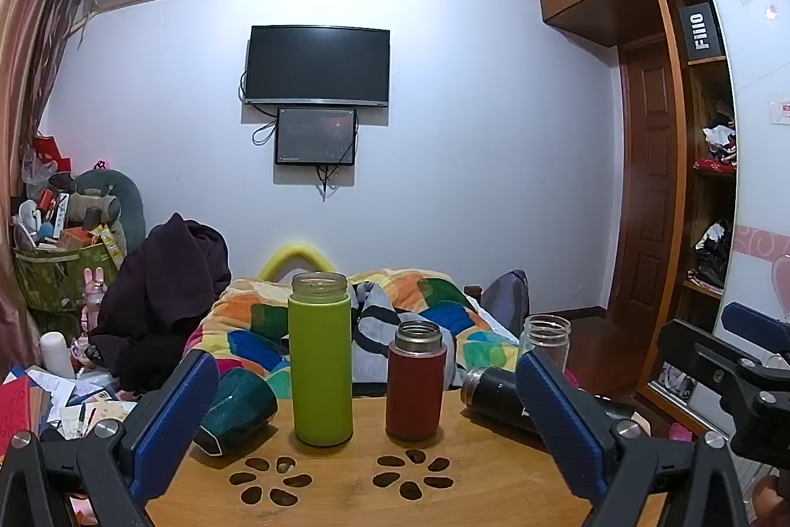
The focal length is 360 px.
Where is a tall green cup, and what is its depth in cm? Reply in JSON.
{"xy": [321, 360], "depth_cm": 32.7}
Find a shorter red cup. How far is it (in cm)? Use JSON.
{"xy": [416, 381], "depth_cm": 33.8}
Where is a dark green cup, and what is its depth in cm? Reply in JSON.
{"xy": [234, 410], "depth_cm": 30.9}
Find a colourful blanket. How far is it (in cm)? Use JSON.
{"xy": [414, 299], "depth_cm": 105.1}
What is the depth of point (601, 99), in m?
1.989
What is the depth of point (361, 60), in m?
1.668
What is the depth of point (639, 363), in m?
1.594
